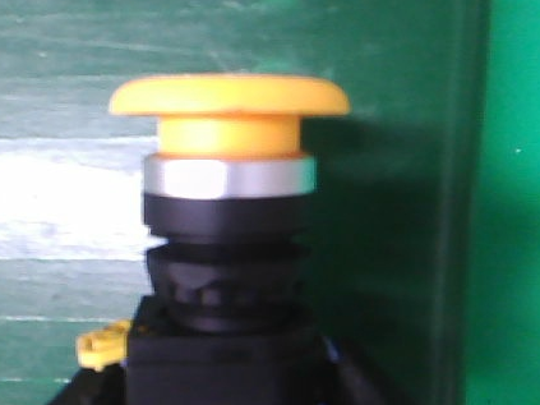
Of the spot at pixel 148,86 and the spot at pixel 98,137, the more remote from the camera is the spot at pixel 98,137.
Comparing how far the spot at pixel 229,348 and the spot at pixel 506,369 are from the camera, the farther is the spot at pixel 506,369.
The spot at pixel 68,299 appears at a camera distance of fifteen centimetres.
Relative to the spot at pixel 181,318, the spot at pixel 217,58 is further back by six centimetres.
